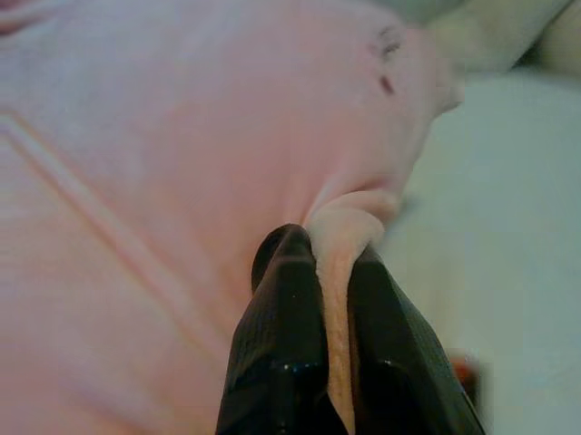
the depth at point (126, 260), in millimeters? 100 mm
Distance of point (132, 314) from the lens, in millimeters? 93 mm
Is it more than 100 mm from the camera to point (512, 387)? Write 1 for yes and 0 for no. 1
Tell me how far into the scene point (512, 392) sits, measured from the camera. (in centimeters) 23.7 cm
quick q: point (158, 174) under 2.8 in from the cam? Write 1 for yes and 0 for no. 0
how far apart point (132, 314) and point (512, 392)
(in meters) 0.252 m
